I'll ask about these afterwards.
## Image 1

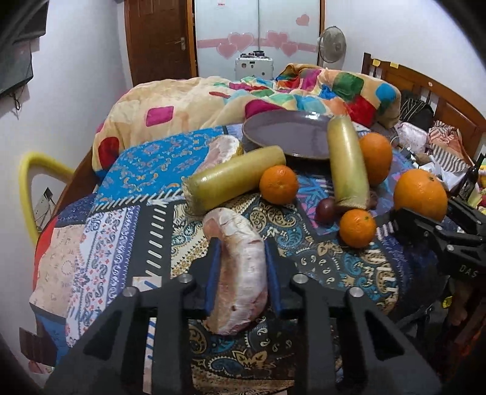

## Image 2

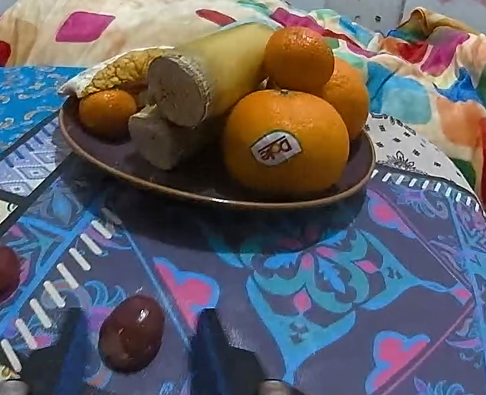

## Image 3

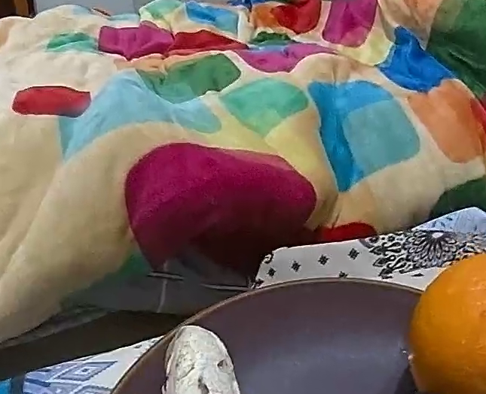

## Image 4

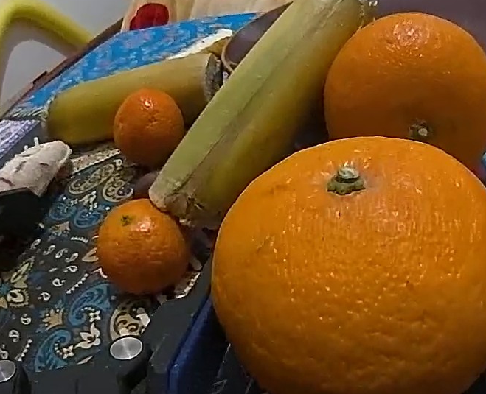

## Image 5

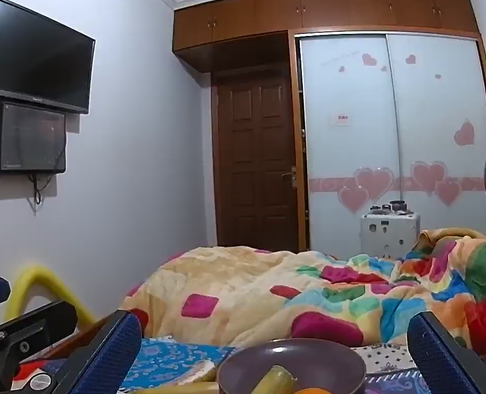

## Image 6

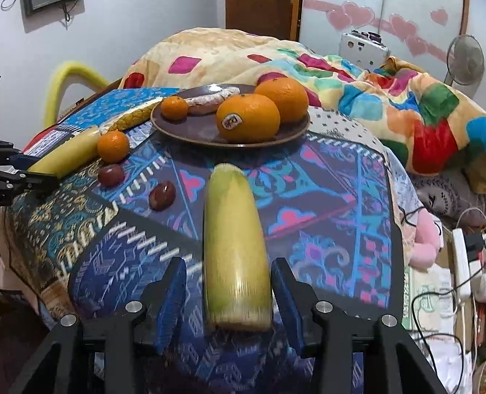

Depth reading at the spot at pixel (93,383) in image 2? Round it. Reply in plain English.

Roughly 10 centimeters from the viewpoint.

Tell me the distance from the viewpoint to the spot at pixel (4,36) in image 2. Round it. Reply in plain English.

Somewhere near 55 centimeters.

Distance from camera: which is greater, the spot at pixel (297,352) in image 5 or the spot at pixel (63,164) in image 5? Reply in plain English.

Farther: the spot at pixel (63,164) in image 5

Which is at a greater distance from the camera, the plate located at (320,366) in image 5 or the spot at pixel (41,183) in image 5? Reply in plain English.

My answer is the spot at pixel (41,183) in image 5.

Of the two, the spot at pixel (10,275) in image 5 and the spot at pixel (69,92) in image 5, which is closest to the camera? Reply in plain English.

The spot at pixel (10,275) in image 5 is closer.

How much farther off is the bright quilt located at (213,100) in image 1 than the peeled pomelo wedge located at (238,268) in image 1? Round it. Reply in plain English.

By about 43 centimeters.

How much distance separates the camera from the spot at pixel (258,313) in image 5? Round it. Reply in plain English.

The spot at pixel (258,313) in image 5 sits about 71 centimeters away.

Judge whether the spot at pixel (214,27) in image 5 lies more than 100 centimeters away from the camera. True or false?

true

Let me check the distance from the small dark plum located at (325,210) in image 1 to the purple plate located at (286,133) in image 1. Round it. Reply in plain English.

About 17 centimeters apart.

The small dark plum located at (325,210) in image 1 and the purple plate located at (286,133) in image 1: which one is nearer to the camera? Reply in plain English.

The small dark plum is the nearer one.

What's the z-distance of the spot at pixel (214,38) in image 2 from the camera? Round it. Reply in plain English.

Somewhere near 17 centimeters.

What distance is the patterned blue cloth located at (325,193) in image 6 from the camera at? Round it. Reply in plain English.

19 centimeters, roughly.

